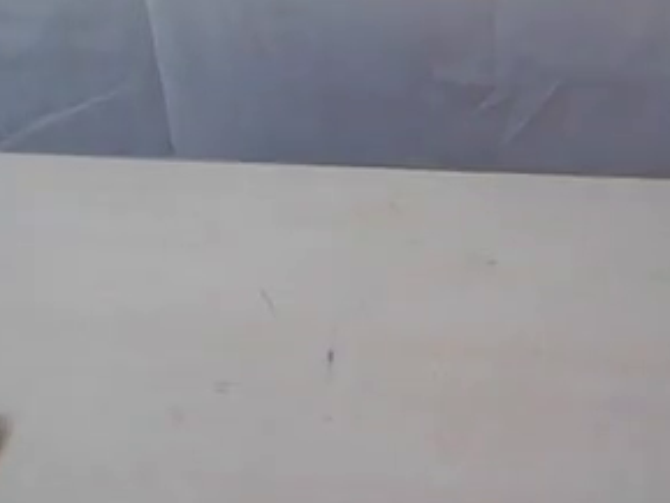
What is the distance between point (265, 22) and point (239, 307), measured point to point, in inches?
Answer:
10.3
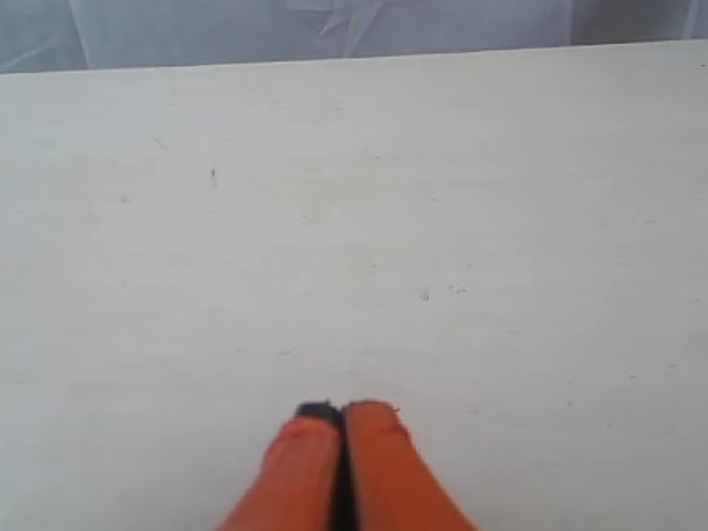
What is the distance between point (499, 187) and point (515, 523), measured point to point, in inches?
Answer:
9.4
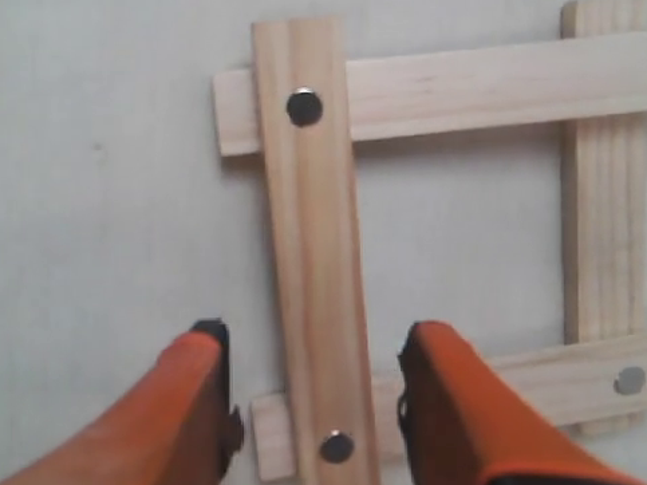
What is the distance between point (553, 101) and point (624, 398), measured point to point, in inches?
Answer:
3.0
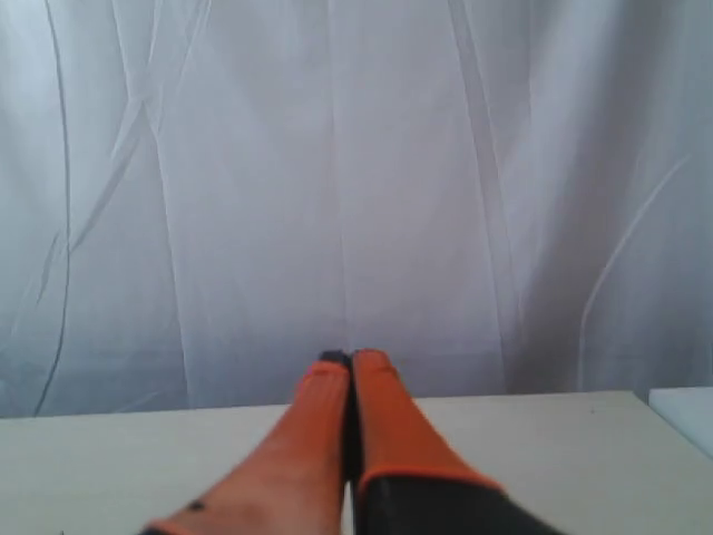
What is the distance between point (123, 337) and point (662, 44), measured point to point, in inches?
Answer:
33.1
